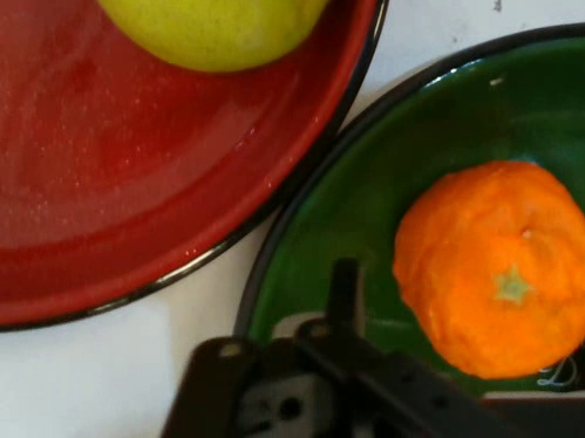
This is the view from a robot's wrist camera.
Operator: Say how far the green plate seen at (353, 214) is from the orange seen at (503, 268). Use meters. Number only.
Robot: 0.057
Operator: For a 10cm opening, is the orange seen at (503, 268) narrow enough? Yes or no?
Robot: yes
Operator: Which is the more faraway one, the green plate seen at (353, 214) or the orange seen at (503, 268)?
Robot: green plate
